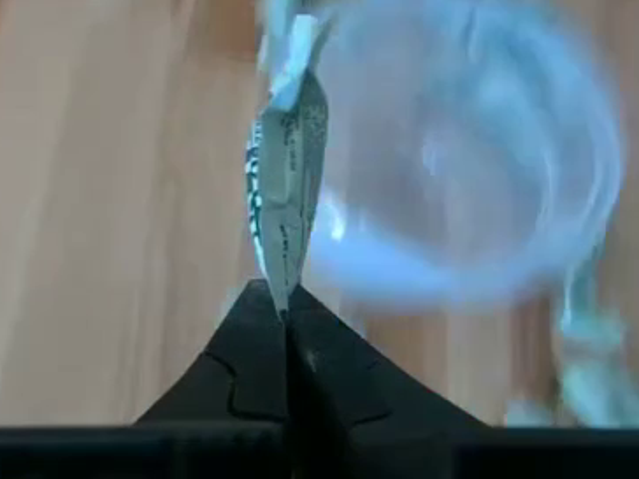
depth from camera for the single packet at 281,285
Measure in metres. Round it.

0.10 m.

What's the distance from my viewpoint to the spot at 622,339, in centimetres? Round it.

26 cm.

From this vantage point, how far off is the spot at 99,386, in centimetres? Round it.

22 cm.

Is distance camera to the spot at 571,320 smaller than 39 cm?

Yep.

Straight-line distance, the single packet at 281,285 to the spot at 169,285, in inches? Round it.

6 in.

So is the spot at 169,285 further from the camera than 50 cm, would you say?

Nope.

